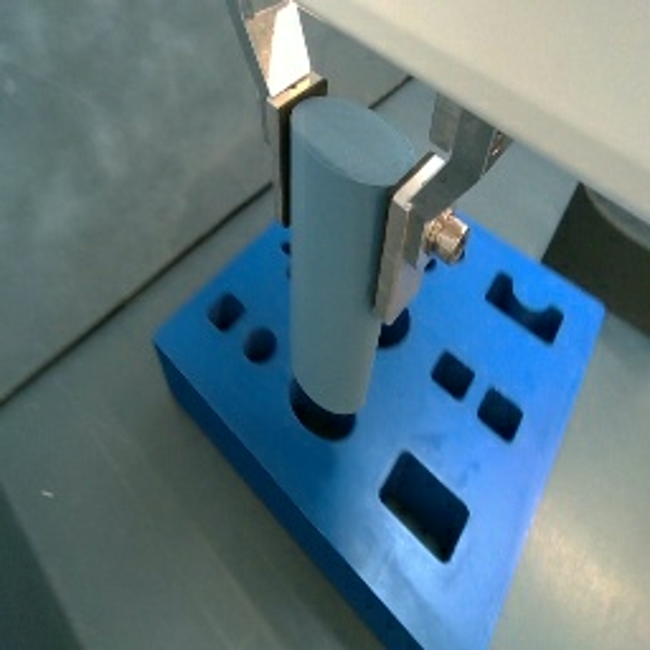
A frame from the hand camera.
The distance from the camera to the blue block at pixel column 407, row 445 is 22.9 centimetres.
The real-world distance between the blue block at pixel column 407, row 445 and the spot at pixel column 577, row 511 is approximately 13.3 centimetres.
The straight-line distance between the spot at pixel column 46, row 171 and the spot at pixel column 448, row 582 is 34.0 centimetres.
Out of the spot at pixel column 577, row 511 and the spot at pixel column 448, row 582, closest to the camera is the spot at pixel column 448, row 582.
